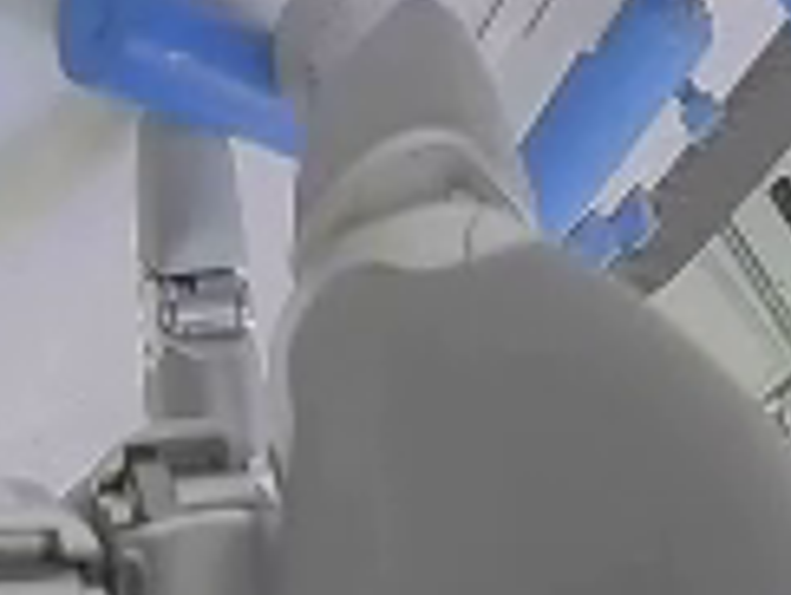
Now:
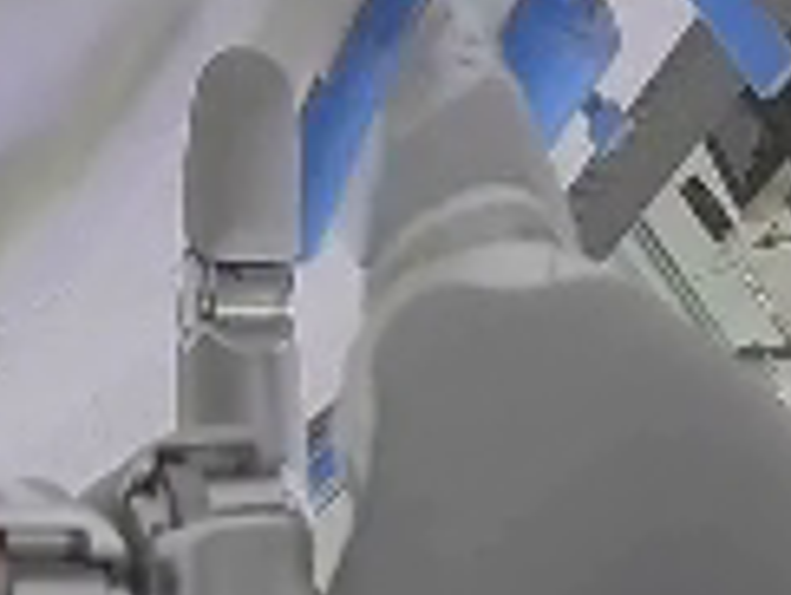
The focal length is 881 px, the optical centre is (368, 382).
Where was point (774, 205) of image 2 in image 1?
out of view
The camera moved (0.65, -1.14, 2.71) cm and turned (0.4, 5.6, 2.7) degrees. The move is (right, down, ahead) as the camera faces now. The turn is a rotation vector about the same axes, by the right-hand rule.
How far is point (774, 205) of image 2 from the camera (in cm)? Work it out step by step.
In image 1: out of view, so can't triangulate
Depth ≈ 196.6 cm
